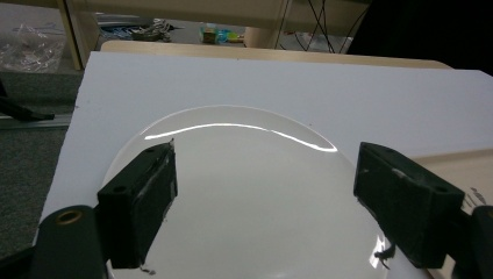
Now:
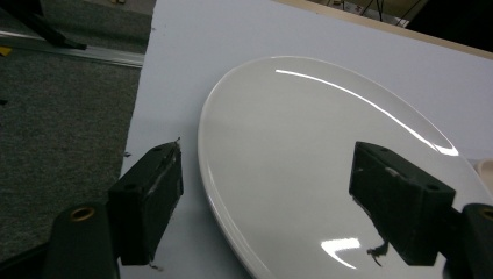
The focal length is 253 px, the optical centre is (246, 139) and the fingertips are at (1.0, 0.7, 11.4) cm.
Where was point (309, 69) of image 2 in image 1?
[227, 114]
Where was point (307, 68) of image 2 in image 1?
[225, 115]
